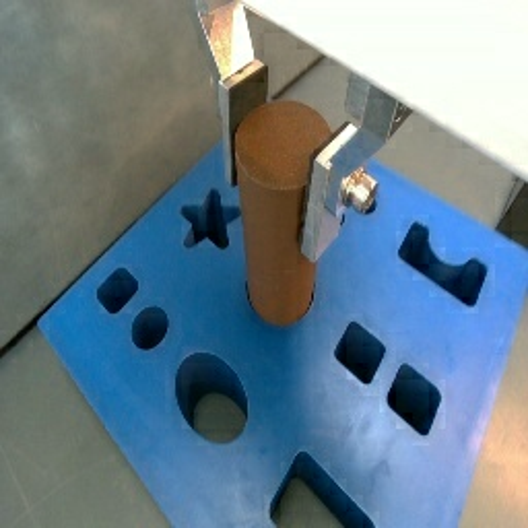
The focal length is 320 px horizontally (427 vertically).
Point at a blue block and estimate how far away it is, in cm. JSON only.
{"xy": [380, 399], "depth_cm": 17.0}
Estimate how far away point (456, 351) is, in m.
0.181
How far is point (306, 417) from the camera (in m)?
0.167
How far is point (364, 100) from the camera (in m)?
0.102
